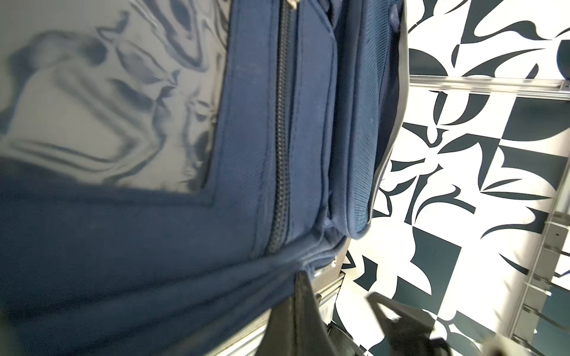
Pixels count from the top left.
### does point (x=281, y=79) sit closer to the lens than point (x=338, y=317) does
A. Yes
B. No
A

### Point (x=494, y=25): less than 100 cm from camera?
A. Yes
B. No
A

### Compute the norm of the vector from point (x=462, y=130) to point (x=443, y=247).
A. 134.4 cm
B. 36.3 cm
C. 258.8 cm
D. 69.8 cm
B

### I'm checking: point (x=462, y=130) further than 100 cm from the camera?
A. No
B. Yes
A

